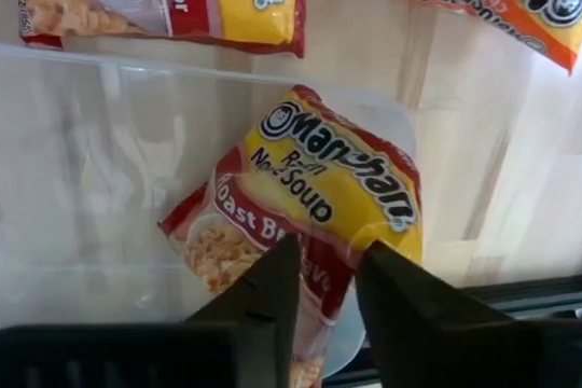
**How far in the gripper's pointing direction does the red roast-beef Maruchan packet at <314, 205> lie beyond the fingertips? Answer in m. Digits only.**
0.011

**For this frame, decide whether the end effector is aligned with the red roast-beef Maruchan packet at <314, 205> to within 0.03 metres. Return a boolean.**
True

